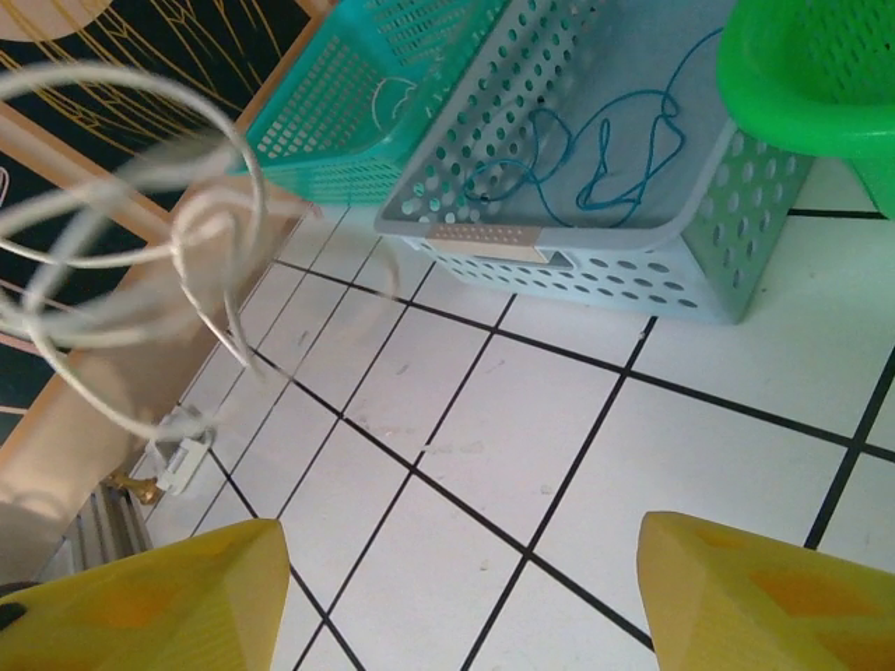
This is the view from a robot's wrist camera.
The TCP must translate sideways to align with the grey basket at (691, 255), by 8.7 cm to the right.
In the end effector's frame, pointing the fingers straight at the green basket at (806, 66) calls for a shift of 13.2 cm to the right and 7.3 cm up.
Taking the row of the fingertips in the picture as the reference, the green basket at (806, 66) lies above it.
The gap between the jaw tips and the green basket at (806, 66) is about 22.1 cm.
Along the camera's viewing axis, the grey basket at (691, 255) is 20.1 cm out.
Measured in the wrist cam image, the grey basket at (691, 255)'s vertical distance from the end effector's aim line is 1.1 cm up.
